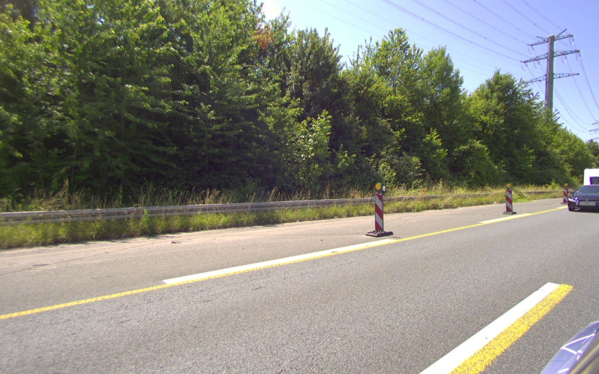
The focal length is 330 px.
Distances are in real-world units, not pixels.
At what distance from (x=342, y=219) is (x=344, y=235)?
3996mm

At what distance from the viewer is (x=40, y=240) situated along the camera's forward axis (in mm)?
8335

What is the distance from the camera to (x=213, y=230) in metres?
10.6

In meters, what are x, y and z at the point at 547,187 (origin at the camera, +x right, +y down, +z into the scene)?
(26.43, 0.09, 35.34)

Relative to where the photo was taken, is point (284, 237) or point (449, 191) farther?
point (449, 191)

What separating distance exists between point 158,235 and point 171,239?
954 millimetres

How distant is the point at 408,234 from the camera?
31.2 ft

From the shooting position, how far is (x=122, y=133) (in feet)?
42.6

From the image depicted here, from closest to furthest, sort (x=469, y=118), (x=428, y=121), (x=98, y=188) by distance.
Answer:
(x=98, y=188)
(x=428, y=121)
(x=469, y=118)

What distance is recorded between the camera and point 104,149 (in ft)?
40.7

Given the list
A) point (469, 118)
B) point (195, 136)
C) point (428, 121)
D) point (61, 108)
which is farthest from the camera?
point (469, 118)

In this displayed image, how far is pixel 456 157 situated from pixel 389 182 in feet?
45.9

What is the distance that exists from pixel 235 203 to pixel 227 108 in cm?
464

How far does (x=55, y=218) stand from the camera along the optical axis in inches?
349

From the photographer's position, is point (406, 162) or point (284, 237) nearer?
point (284, 237)

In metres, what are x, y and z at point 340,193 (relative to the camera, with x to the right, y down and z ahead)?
(2.34, 0.33, 18.80)

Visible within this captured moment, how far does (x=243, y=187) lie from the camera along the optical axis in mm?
14810

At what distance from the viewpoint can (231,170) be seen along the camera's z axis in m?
17.1

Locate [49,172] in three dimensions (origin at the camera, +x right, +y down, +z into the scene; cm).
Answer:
(-944, -53, 1275)

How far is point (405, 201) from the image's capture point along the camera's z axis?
17.5m

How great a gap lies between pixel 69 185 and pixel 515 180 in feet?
136

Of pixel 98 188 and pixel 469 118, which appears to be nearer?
pixel 98 188

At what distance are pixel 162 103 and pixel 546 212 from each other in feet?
60.0
